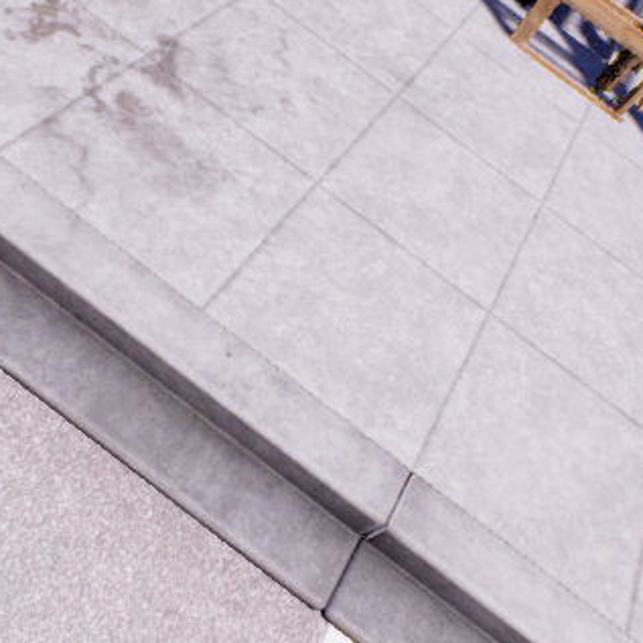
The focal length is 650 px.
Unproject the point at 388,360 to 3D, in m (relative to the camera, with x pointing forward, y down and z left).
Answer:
(3.41, 0.21, -0.32)

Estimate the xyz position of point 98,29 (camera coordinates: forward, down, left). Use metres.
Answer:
(3.77, -1.70, 1.32)

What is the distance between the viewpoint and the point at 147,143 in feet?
11.4

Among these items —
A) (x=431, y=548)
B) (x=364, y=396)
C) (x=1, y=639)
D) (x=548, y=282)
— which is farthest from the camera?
(x=548, y=282)

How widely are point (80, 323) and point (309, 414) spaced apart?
1155mm

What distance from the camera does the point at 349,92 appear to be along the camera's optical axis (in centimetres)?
451

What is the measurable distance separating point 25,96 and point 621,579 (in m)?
3.85

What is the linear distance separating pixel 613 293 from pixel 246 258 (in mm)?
2597

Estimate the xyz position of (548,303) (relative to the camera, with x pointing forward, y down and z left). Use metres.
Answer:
(4.23, -0.09, -1.36)

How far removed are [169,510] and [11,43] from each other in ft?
8.60

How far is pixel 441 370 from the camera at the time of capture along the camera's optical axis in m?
3.53

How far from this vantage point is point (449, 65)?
5.25 meters

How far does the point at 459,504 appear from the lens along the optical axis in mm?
3124

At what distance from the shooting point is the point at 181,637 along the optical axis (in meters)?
2.49

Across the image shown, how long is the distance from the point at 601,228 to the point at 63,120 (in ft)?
12.1

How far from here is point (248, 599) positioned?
269cm

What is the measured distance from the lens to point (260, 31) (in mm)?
4449

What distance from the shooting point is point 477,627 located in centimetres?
304

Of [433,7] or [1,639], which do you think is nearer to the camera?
[1,639]

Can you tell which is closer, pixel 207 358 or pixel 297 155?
pixel 207 358

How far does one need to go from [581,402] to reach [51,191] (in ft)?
10.1

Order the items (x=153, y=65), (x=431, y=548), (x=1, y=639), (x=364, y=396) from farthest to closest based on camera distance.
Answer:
(x=153, y=65) > (x=364, y=396) > (x=431, y=548) > (x=1, y=639)
